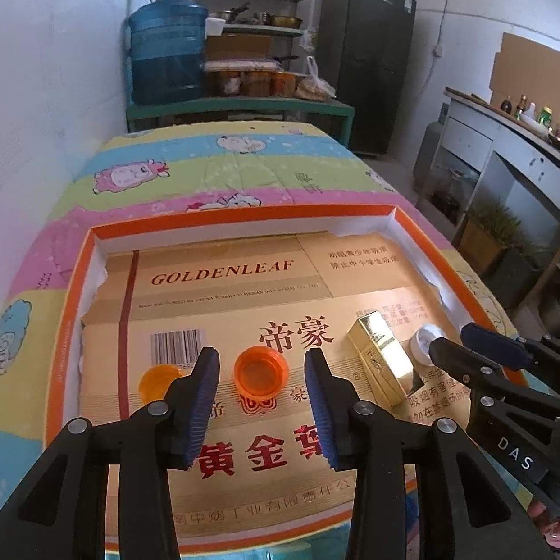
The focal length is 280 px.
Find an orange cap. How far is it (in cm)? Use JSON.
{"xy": [261, 373], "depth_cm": 15.2}
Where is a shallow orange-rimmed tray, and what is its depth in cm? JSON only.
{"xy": [242, 212], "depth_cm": 23.2}
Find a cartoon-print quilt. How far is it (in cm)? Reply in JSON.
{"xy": [224, 173], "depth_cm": 35.4}
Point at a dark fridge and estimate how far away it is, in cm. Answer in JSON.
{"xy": [368, 60], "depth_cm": 137.6}
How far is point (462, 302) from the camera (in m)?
0.19
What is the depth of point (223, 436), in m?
0.13
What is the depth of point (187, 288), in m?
0.20
